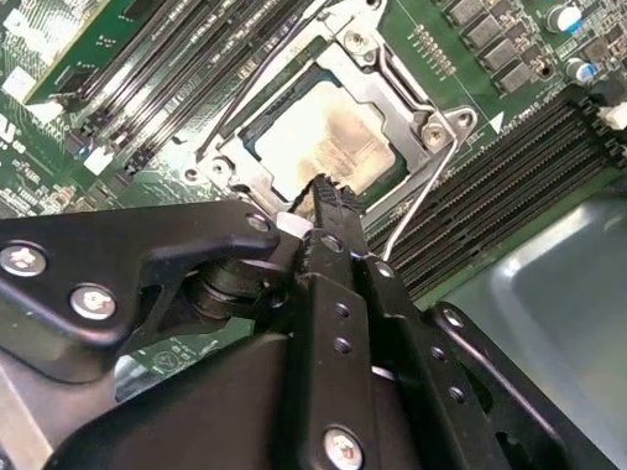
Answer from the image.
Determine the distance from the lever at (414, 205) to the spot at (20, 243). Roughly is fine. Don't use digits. Fourteen centimetres
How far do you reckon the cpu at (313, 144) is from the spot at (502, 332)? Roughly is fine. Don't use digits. Ten centimetres
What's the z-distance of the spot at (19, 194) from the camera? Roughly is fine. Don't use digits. Twenty centimetres
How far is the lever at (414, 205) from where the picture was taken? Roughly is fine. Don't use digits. Nineteen centimetres
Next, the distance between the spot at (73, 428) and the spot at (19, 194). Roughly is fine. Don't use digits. Seventeen centimetres
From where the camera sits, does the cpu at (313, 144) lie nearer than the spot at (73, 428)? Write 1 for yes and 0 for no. 0
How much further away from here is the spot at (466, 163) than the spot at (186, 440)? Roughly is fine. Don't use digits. Fourteen centimetres
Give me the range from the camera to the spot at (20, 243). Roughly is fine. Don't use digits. Seven centimetres
